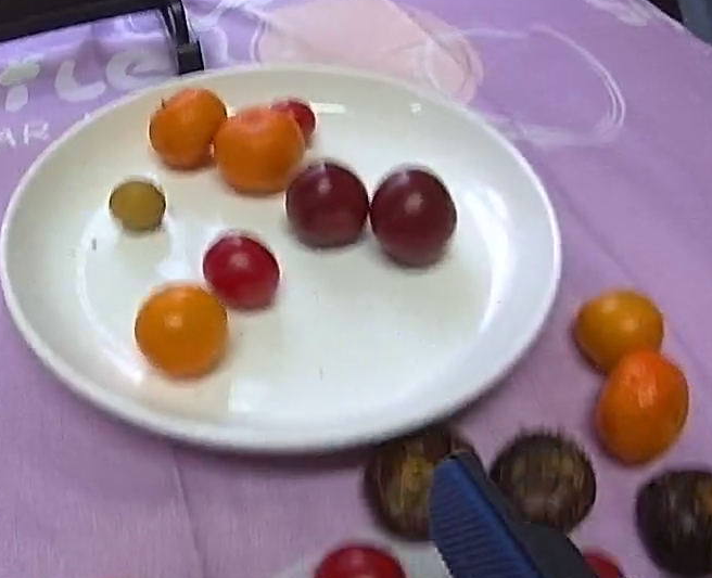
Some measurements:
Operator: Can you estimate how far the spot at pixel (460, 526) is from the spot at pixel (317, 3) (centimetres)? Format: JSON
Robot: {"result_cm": 46.1}
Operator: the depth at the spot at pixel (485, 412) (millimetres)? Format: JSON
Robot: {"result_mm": 271}
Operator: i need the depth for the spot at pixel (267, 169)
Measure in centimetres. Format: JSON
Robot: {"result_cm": 32.6}
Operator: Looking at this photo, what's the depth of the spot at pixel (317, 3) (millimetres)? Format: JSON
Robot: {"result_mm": 488}
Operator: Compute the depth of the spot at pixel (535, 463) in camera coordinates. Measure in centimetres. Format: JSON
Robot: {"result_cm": 23.5}
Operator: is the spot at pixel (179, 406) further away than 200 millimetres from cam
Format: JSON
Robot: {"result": true}
